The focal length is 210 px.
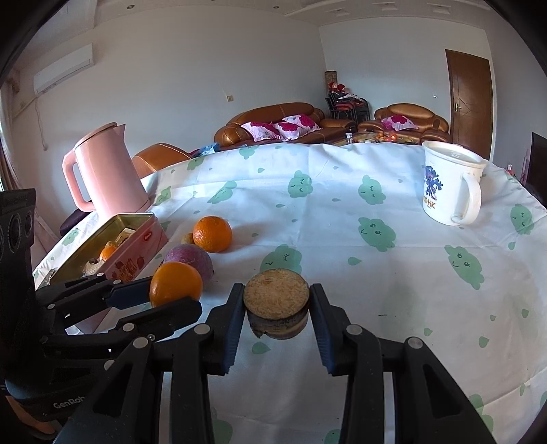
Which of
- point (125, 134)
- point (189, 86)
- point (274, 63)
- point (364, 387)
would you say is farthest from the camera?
point (274, 63)

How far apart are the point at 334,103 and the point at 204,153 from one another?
3.23 m

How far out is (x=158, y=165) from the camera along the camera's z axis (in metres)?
1.17

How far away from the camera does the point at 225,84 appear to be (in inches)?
91.04

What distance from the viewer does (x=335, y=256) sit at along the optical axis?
0.21m

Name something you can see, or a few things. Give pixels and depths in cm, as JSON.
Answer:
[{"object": "open pink tin", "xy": [137, 248], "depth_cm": 23.7}, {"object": "white mug", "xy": [451, 183], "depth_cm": 18.1}, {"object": "pink kettle", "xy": [106, 171], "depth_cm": 31.6}, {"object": "tablecloth", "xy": [376, 273], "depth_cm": 18.1}]

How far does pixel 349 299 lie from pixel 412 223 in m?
0.15

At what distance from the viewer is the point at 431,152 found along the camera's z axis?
19.2cm

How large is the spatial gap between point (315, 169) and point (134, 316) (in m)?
0.34

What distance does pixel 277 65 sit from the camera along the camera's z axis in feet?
8.80

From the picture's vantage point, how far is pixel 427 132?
7.340ft

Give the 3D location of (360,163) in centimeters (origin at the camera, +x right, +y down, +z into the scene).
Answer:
(14.4, -12.4, 32.4)

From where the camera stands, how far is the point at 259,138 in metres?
2.22

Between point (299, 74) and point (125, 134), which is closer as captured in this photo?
point (125, 134)

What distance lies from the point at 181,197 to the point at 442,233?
1.558 ft

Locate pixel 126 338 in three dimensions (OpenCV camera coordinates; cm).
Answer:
(-7.1, 4.9, 7.2)

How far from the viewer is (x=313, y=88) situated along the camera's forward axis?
3.34 meters

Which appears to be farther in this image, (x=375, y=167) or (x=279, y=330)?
(x=375, y=167)
